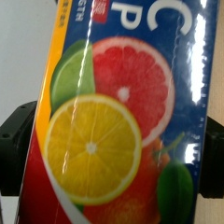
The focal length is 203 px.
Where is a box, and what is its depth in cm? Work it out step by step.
Location: (119, 116)
Edges: (39, 103), (205, 121)
Size in pixels = √((205 − 39)² + (121 − 103)²) = 167 px
Actual size ≈ 5.4 cm
Distance from the camera = focal length × actual size ÷ size in pixels = 203 × 5.4 ÷ 167 = 6.6 cm
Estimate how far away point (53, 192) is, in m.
0.064
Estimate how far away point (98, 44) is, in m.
0.068
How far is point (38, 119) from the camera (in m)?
0.069
